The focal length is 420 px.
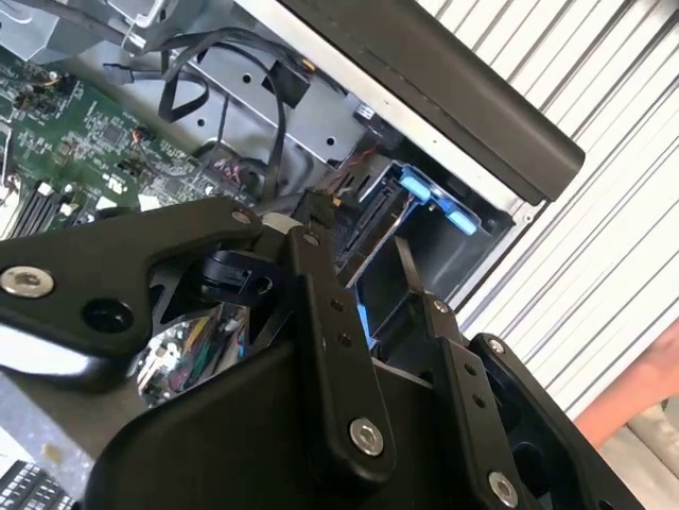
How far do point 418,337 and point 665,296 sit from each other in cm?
43.1

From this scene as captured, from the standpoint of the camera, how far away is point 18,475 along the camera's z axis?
33.5 centimetres

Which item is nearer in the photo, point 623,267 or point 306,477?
point 306,477

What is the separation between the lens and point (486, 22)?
33.4 cm

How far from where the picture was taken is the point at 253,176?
13.24 inches

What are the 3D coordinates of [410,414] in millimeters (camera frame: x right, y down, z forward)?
(14, 32, 83)

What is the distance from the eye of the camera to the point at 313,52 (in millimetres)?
179

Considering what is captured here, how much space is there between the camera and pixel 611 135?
0.37m

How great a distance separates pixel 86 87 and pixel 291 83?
176 mm

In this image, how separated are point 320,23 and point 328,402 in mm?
163

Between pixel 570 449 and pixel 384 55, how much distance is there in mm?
160

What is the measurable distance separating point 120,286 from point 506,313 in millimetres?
399

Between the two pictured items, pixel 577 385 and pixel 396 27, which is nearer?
pixel 396 27

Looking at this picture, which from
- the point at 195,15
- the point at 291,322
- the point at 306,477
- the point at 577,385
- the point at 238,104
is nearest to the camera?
the point at 306,477

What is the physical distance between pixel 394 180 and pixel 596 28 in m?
0.27

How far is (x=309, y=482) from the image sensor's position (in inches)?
2.43

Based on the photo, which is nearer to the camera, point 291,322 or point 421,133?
point 291,322

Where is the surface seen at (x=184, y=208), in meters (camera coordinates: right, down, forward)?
(-0.037, -0.011, 0.101)

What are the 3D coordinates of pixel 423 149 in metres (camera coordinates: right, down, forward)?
(0.039, -0.049, 0.194)

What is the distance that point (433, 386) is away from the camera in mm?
93

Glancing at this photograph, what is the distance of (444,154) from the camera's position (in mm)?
195

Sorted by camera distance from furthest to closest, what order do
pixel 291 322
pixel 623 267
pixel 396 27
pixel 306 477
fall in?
pixel 623 267 > pixel 396 27 > pixel 291 322 > pixel 306 477

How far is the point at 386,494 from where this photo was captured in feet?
0.21
